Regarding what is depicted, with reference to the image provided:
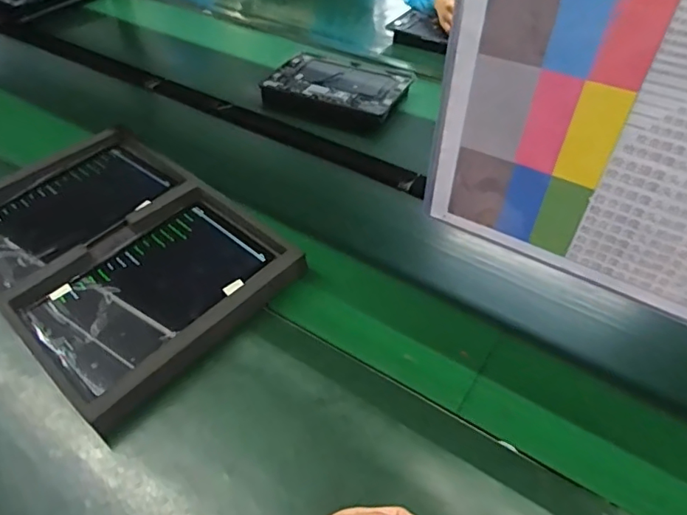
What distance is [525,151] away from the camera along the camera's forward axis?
0.32 meters

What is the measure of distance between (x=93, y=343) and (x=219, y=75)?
0.78m

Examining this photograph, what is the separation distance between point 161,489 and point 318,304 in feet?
0.84

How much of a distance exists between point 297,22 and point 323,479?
119.7 cm

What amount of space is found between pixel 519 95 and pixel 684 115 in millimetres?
81

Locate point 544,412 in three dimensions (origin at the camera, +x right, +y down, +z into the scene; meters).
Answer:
(0.211, 0.163, 0.553)

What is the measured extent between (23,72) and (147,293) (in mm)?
908

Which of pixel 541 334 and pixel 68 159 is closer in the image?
pixel 541 334

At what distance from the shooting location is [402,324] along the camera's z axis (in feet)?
2.06

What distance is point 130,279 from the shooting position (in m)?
0.63

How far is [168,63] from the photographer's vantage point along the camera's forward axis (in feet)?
3.92

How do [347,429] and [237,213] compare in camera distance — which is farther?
[237,213]

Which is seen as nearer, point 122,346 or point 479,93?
point 479,93

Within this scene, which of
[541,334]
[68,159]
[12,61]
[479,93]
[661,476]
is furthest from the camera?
[12,61]

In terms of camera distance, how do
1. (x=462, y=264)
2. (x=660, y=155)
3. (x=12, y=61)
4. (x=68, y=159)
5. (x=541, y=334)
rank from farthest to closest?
1. (x=12, y=61)
2. (x=68, y=159)
3. (x=462, y=264)
4. (x=541, y=334)
5. (x=660, y=155)

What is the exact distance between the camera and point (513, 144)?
0.32 metres

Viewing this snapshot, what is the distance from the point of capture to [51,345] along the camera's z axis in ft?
1.87

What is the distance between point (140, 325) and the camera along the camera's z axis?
583 millimetres

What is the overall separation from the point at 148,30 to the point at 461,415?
44.63 inches

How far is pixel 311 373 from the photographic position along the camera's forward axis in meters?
0.56

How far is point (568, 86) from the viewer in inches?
11.00

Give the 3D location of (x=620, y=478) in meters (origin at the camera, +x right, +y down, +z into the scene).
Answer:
(0.264, 0.211, 0.504)

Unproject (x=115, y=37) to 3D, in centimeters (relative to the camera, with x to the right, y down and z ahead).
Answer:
(-54.5, -52.4, 122.5)
